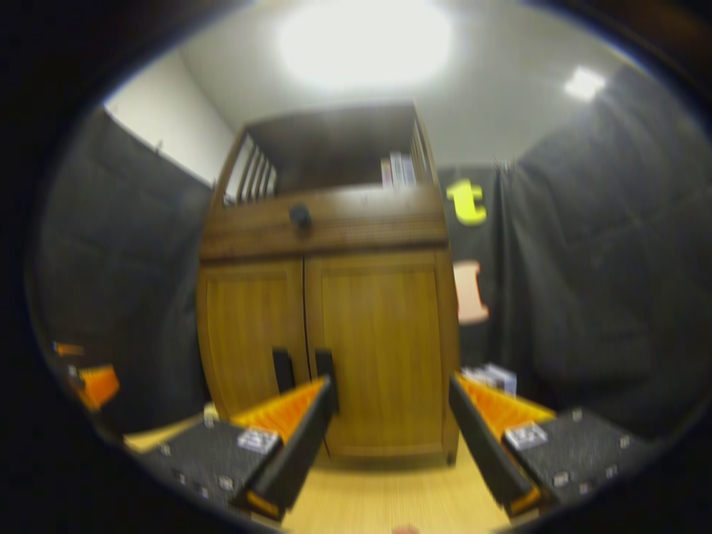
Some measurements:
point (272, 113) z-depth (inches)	61.6
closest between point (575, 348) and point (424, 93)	point (575, 348)
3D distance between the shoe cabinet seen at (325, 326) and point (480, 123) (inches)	72.5
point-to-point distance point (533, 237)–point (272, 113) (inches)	85.1
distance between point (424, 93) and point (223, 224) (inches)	67.9
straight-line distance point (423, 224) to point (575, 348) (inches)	27.2
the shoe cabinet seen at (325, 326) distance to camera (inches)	16.3
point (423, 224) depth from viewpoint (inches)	17.1
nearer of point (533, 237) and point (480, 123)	point (533, 237)
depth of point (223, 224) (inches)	19.2
